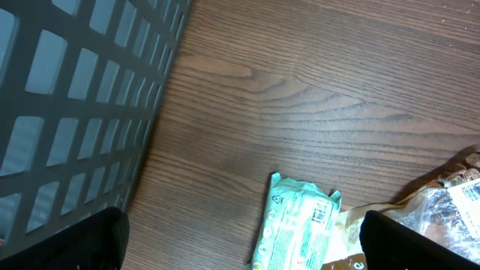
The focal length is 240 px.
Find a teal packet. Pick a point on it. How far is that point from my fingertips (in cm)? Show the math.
Where the fingertips would meet: at (238, 221), depth ≈ 9.5 cm
Teal packet: at (302, 210), depth ≈ 25.7 cm
Forward = object depth - fingertip depth = 25.7 - 9.5 = 16.2 cm
Right of the fingertips ≈ 6.6 cm
Down from the fingertips ≈ 4.5 cm
Distance = √(forward² + right² + down²) = √(16.2² + 6.6² + 4.5²) = 18.1 cm
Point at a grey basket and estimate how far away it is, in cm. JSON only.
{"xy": [88, 49], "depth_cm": 12.6}
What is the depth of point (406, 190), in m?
0.272
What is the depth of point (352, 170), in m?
0.275
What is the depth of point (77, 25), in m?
0.113
